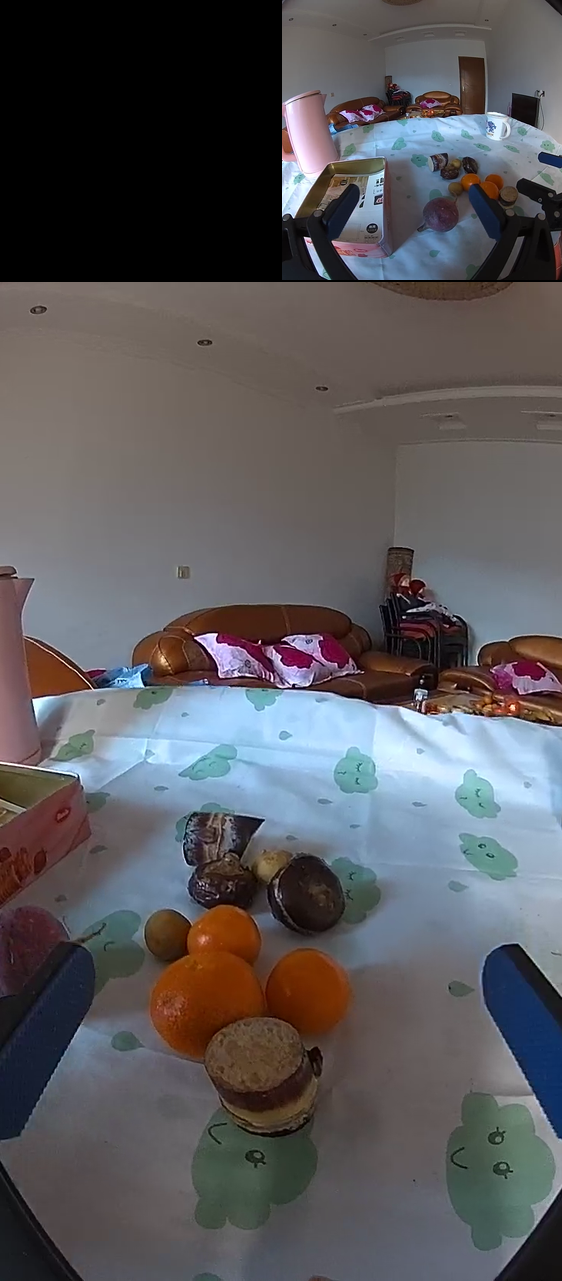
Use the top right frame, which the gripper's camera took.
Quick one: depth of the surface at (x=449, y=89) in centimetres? Roughly 408.9 cm.
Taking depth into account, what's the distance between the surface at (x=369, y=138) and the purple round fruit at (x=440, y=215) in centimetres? Roughly 37.7 cm.
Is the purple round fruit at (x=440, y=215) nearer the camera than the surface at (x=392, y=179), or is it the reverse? The purple round fruit at (x=440, y=215).
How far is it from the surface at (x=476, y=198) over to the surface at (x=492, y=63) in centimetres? Roughly 424.3 cm.
